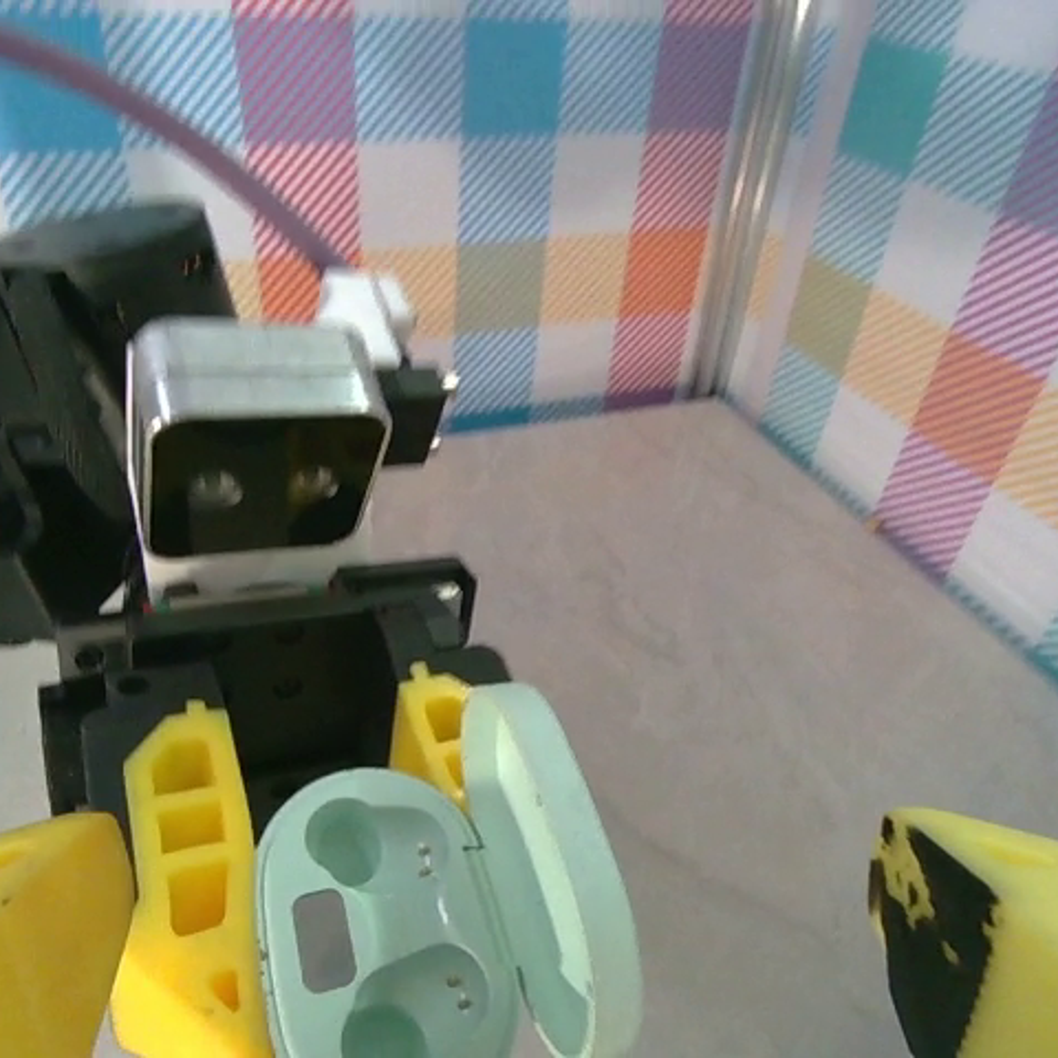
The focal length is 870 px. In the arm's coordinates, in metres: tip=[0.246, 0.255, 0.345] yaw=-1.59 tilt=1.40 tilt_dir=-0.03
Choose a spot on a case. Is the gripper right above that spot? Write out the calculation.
Case: at (411, 915)
Going straight down, the gripper lands: below the picture
Error right in the picture ≈ -0.009 m
Error up in the picture ≈ 0.024 m
Picture right, in the arm's axes = (cos(yaw), sin(yaw)) = (cos(-1.59), sin(-1.59)) = (-0.019, -1.000)
Picture up, in the arm's axes = (-sin(yaw), cos(yaw)) = (1.000, -0.019)
Move = error right × picture right + error up × picture up = -0.009 × (-0.019, -1.000) + 0.024 × (1.000, -0.019) = (0.024, 0.009) m
Goal = tip + move = (0.246, 0.255) + (0.024, 0.009) = (0.270, 0.264) m
Distance to move = √(0.024² + 0.009²) = 0.026 m
Lined up (within 0.02 m)? 0.026 ≥ 0.02, so no
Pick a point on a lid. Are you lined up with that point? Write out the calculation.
Lid: at (556, 882)
Going straight down, the gripper lands: below the picture
Error right in the picture ≈ 0.011 m
Error up in the picture ≈ 0.015 m
Picture right, in the arm's axes = (cos(yaw), sin(yaw)) = (cos(-1.59), sin(-1.59)) = (-0.019, -1.000)
Picture up, in the arm's axes = (-sin(yaw), cos(yaw)) = (1.000, -0.019)
Move = error right × picture right + error up × picture up = 0.011 × (-0.019, -1.000) + 0.015 × (1.000, -0.019) = (0.015, -0.011) m
Goal = tip + move = (0.246, 0.255) + (0.015, -0.011) = (0.261, 0.244) m
Distance to move = √(0.015² + (-0.011)²) = 0.019 m
Lined up (within 0.02 m)? 0.019 < 0.02, so yes
